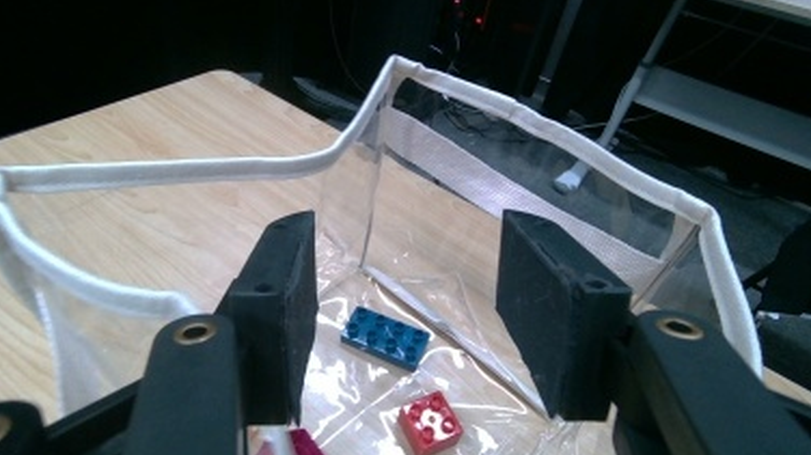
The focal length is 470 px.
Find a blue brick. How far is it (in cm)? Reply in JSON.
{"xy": [385, 337], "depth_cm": 36.1}
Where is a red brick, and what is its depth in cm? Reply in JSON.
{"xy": [428, 421], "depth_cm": 30.9}
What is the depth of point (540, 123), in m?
0.253
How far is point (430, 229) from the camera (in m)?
0.479
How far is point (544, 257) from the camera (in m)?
0.082
